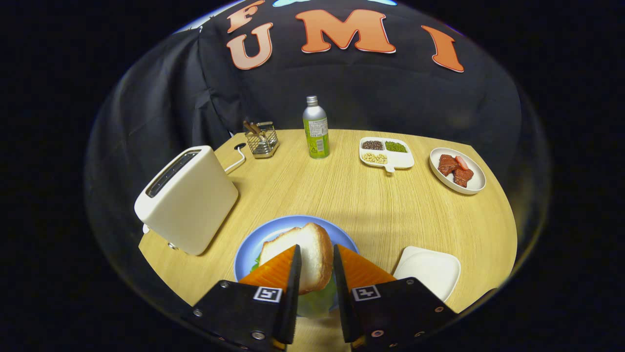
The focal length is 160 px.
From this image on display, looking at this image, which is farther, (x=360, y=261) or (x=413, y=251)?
(x=413, y=251)

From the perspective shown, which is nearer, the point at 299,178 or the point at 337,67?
the point at 299,178

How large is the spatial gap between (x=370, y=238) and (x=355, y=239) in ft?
0.089

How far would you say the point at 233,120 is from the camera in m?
0.817

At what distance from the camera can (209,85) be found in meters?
0.597

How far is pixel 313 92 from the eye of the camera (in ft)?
1.880

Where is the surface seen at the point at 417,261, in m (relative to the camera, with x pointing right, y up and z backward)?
(0.165, -0.147, -0.191)

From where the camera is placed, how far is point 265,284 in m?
0.075

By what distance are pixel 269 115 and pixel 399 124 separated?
62.7cm

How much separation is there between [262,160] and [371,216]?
1.226 ft

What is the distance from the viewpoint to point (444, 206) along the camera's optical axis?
26.9cm

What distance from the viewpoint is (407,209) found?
28.4 cm

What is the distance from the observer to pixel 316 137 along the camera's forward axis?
1.329 feet

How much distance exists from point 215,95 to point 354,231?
103.1cm

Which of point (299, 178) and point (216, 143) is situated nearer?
point (299, 178)

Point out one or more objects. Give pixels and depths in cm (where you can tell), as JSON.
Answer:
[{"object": "blue plate", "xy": [287, 225], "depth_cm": 26.6}, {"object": "white tray", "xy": [430, 272], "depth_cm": 16.8}, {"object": "green bottle", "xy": [316, 130], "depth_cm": 38.9}, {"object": "white toaster", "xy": [185, 201], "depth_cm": 20.0}, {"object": "wire holder", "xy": [262, 140]}, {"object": "round wooden table", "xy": [390, 215], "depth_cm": 28.2}]

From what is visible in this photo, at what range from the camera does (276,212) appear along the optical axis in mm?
317

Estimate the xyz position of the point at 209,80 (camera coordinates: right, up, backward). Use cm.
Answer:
(-62.6, 68.0, -57.4)
